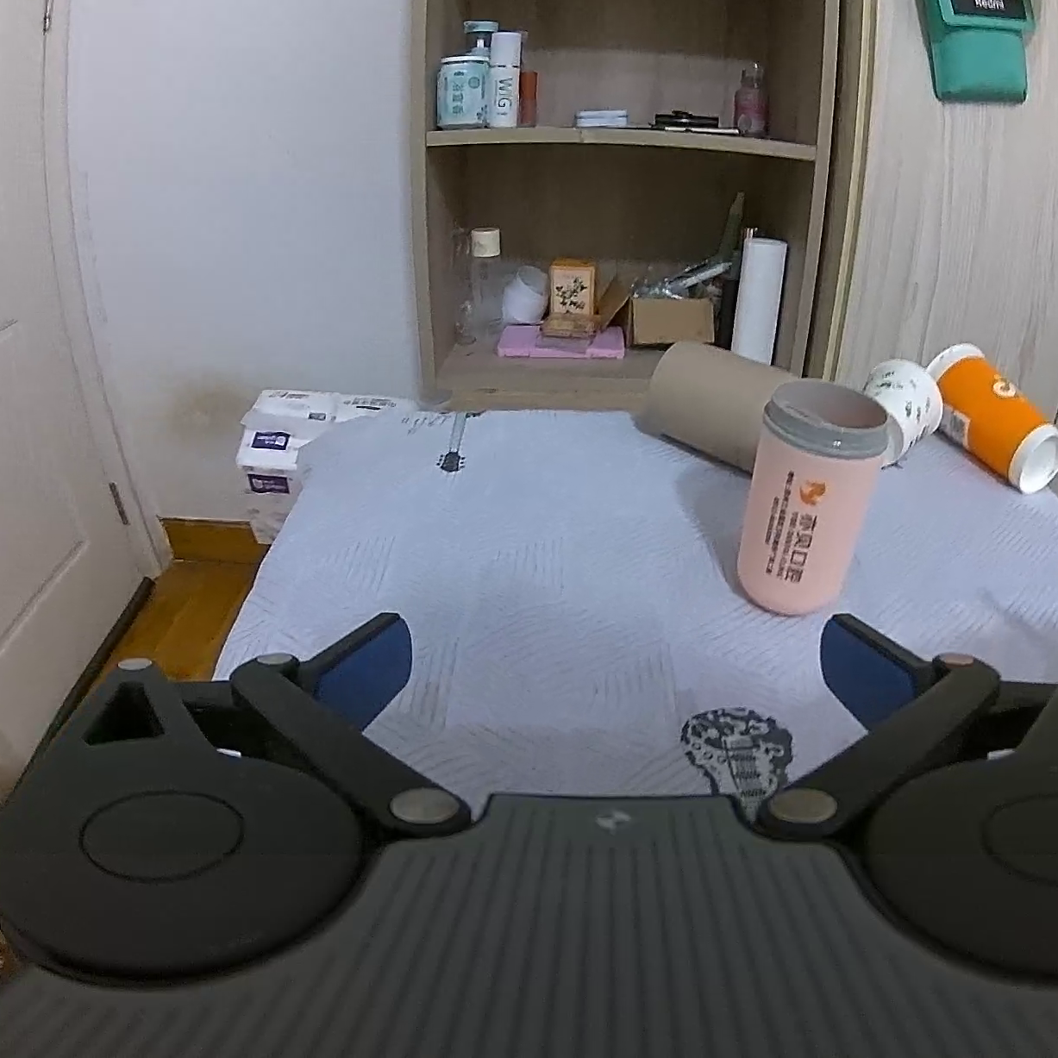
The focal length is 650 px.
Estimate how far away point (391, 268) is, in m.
1.078
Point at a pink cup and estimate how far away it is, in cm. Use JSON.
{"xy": [823, 441], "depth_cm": 27.3}
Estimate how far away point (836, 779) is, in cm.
6.2
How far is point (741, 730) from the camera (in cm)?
26.5
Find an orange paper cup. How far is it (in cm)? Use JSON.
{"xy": [986, 413], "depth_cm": 47.6}
